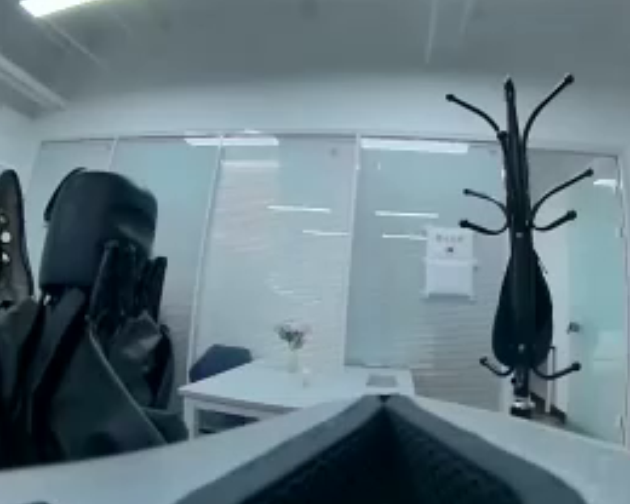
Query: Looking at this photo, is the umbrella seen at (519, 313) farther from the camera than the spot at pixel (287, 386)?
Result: No
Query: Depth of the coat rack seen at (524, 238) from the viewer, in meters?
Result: Roughly 0.725 m.
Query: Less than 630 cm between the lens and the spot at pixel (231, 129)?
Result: Yes
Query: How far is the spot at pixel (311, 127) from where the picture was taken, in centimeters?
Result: Somewhere near 273.9 cm.
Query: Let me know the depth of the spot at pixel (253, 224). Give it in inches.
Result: About 108.2 in from the camera.
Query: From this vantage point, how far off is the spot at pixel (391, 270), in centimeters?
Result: Somewhere near 245.2 cm.
